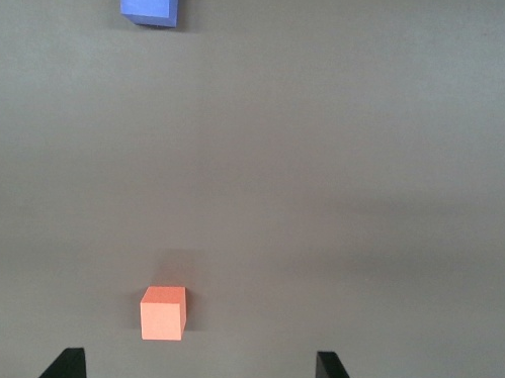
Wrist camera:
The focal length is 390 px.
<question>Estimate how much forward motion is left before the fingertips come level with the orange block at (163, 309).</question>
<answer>About 41.1 centimeters along the axis.</answer>
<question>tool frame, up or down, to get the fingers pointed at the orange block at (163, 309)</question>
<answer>It's down in the gripper's frame.</answer>
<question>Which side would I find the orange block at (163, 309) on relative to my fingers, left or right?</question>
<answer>Easy: left.</answer>
